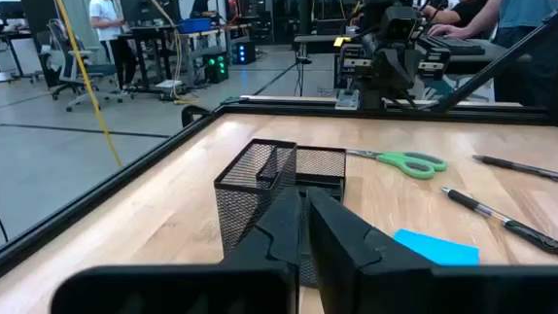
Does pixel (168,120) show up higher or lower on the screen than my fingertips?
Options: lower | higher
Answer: higher
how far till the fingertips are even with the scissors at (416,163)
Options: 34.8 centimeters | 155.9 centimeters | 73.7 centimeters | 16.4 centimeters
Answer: 34.8 centimeters
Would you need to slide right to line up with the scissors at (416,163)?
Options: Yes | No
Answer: Yes
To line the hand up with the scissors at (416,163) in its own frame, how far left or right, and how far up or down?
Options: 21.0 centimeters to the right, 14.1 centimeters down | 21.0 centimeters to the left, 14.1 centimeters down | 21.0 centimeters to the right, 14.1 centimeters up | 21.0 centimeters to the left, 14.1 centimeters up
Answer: 21.0 centimeters to the right, 14.1 centimeters down
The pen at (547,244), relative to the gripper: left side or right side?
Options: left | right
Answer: right
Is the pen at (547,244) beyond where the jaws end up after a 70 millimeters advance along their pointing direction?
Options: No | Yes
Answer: Yes
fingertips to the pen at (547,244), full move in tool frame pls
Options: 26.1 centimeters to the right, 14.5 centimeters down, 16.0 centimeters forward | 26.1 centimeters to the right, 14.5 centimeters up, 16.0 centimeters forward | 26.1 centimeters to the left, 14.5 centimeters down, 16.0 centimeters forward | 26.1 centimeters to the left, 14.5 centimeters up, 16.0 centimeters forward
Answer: 26.1 centimeters to the right, 14.5 centimeters down, 16.0 centimeters forward
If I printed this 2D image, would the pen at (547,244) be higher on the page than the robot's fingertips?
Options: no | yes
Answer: no
